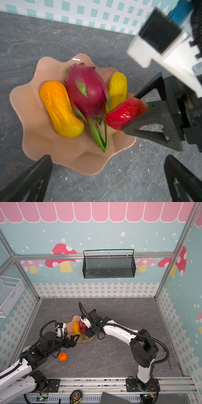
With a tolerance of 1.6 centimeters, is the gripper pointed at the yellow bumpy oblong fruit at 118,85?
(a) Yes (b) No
b
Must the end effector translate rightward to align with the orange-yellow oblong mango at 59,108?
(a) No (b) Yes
a
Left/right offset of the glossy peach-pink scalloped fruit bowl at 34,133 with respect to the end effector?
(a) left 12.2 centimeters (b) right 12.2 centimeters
a
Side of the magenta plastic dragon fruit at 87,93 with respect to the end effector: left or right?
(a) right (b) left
b
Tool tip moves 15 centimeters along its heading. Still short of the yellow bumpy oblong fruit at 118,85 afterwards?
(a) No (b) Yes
b
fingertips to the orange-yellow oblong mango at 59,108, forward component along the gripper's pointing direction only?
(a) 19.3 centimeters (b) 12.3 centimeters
b
